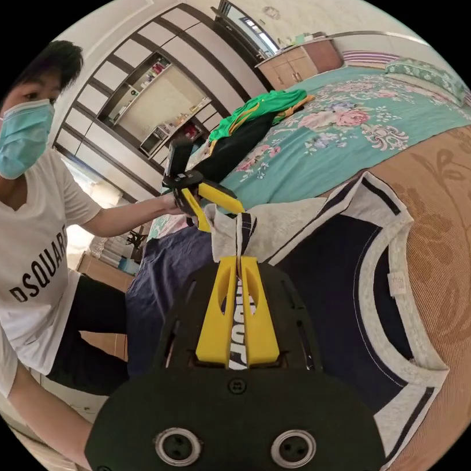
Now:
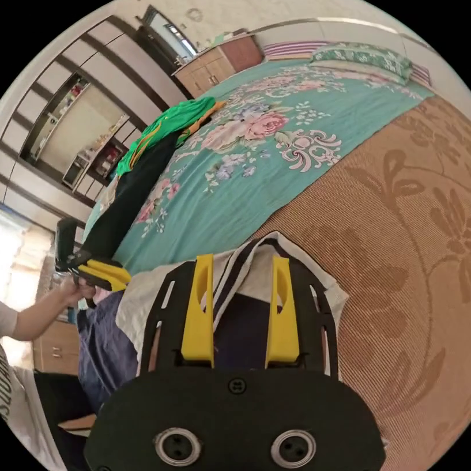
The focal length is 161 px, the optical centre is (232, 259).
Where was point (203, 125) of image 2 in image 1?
[296, 111]
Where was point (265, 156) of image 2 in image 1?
[354, 137]
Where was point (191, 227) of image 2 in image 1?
[292, 174]
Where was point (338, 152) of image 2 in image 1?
[406, 143]
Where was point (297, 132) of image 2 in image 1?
[377, 126]
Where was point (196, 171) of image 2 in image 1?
[296, 141]
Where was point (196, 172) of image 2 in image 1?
[295, 141]
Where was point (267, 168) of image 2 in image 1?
[355, 143]
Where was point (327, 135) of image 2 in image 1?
[398, 131]
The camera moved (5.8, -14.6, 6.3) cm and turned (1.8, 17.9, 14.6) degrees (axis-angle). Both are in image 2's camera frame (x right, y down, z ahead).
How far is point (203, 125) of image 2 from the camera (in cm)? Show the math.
In image 1: (296, 111)
Lens distortion: too large to triangulate
Depth ≈ 47.4 cm
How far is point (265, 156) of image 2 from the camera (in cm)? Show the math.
In image 1: (354, 137)
Lens distortion: too large to triangulate
Depth ≈ 27.3 cm
